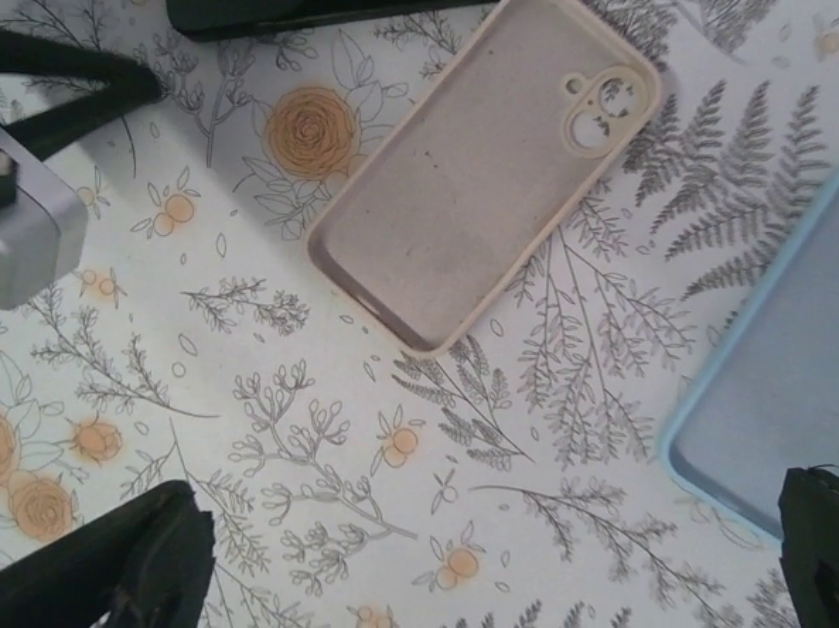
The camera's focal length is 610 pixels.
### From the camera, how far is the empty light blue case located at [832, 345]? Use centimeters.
24.8 centimeters

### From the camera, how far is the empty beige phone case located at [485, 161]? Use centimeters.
25.3 centimeters

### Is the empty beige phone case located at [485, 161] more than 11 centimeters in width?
No

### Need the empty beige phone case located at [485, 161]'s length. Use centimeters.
15.3 centimeters

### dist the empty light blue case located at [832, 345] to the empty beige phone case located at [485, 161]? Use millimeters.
161 millimeters

